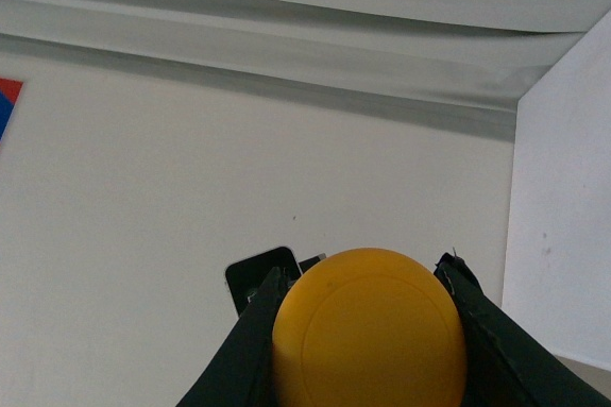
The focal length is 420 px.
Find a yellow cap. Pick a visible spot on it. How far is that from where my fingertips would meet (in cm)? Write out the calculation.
Where the fingertips would meet: pixel (342, 273), depth ≈ 10.0 cm
Yellow cap: pixel (370, 353), depth ≈ 7.4 cm
Forward = object depth − fingertip depth = 7.4 − 10.0 = -2.6 cm
Right of the fingertips ≈ 0.3 cm
Down from the fingertips ≈ 0.8 cm
Distance = √(forward² + right² + down²) = √((-2.6)² + 0.3² + 0.8²) = 2.7 cm
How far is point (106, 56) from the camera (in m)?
0.907
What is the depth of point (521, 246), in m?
0.749
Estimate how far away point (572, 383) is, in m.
0.064
